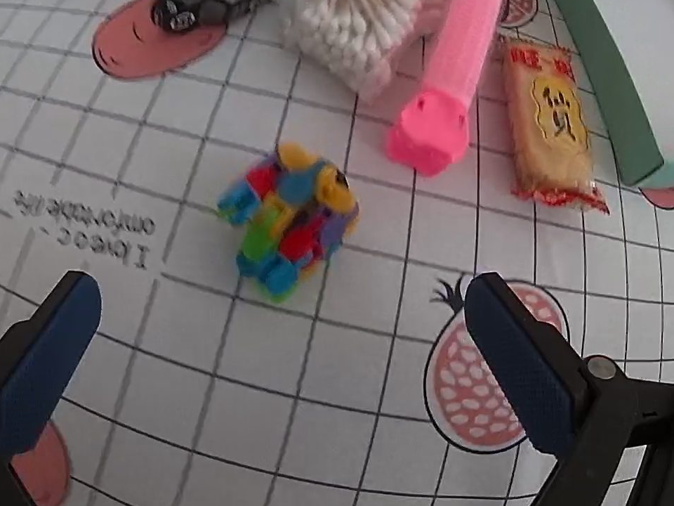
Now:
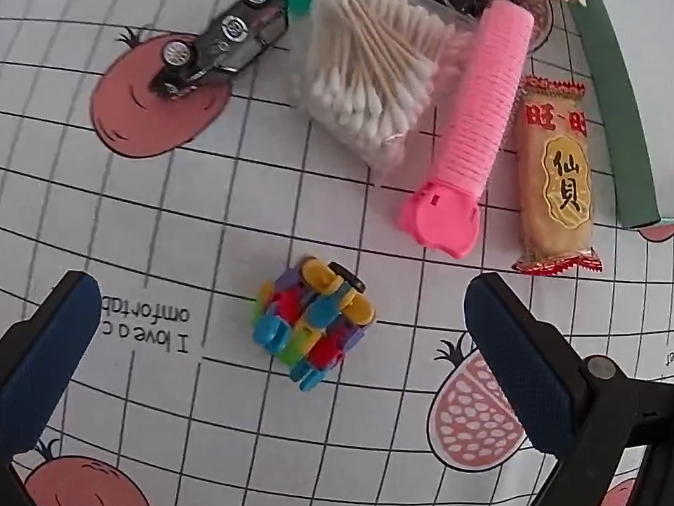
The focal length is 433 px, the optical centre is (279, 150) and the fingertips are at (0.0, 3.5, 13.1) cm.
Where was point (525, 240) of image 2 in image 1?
[522, 178]
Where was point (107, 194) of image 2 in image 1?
[93, 109]
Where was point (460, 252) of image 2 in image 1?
[450, 155]
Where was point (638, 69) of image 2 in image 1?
[625, 46]
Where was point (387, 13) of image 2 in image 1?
out of view
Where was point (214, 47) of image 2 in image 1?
out of view
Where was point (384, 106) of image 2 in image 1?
[369, 27]
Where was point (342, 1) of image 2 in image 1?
out of view
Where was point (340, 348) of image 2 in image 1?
[316, 238]
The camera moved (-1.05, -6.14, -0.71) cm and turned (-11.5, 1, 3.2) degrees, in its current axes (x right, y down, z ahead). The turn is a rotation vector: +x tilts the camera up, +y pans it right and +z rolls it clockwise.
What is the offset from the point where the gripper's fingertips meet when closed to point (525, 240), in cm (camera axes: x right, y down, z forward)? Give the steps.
Same point in image 1: (522, 178)
Lens distortion: noticeable, but triangulation still works here
With the camera's turn undone = (522, 178) rotated by (11.5, -1, -3.2) degrees = (513, 77)
Shift in y = 77 - 240 = -163 px
Pixels from centre = 77 - 150 = -73 px
Depth = (focal length * move down - pixels from centre * move ahead) / shift = (433 * (-6.14) - (-73) * (-0.71)) / (-163) = (-2658.62 - 51.83) / (-163) = -2710.45 / (-163) = 16.6 cm
Right of the camera: about 10.9 cm
Down from the camera: about 4.0 cm
Offset = (right, down, depth) - fingertips = (10.9, 4.0, 16.6) - (0.0, 3.5, 13.1) = (10.9, 0.5, 3.5) cm
Between the fingers? no
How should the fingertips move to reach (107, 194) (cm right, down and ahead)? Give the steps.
Same point in image 1: (93, 109)
Lens distortion: small
With the camera's turn undone = (93, 109) rotated by (11.5, -1, -3.2) degrees = (72, 29)
Shift in y = 29 - 194 = -165 px
Pixels from centre = 29 - 150 = -121 px
Depth = (focal length * move down - pixels from centre * move ahead) / shift = (433 * (-6.14) - (-121) * (-0.71)) / (-165) = (-2658.62 - 85.91) / (-165) = -2744.53 / (-165) = 16.6 cm
Right of the camera: about -7.1 cm
Down from the camera: about 1.8 cm
Offset = (right, down, depth) - fingertips = (-7.1, 1.8, 16.6) - (0.0, 3.5, 13.1) = (-7.1, -1.7, 3.5) cm
Between the fingers? no
